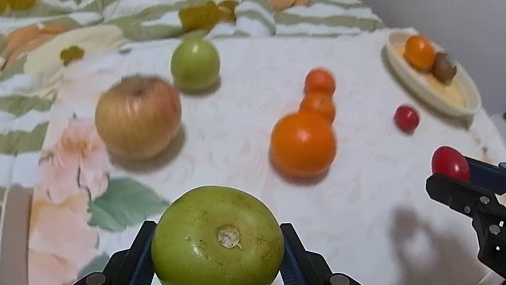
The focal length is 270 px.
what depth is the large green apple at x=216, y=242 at around 8.5 centimetres
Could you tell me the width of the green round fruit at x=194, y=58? around 4.9 centimetres
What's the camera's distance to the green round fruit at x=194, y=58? around 25.1 centimetres
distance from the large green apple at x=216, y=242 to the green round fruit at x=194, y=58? around 20.9 centimetres
